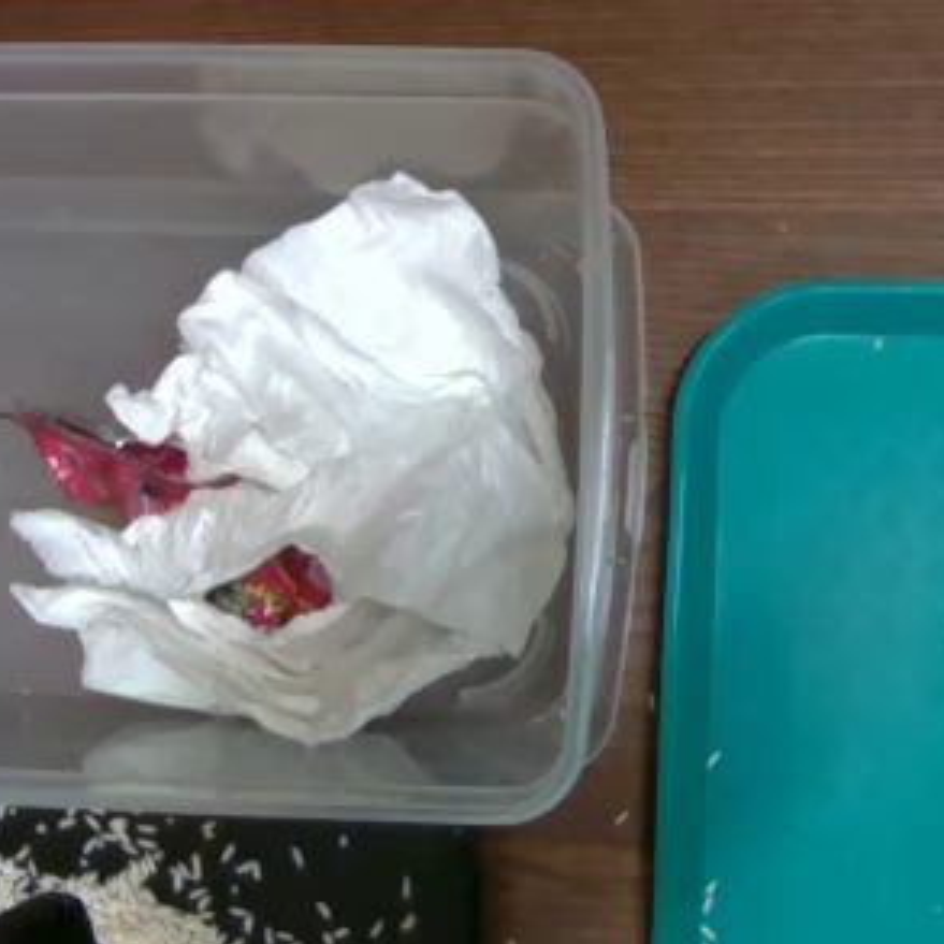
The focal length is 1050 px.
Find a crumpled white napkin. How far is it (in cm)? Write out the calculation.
Pixel: (378, 452)
Edges: (79, 640), (541, 358)
Span in the image = √((541 - 79)² + (640 - 358)²) = 541 px
Actual span ≈ 16.1 cm
Depth = focal length × actual span / span in the image = 1050 × 16.1 / 541 = 31.2 cm
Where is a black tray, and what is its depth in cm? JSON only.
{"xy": [378, 887], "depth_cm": 34.7}
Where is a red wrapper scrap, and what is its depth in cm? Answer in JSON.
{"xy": [101, 468], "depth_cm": 31.6}
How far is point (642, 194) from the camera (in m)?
0.348
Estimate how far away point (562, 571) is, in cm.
33.5
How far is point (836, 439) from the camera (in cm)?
33.9
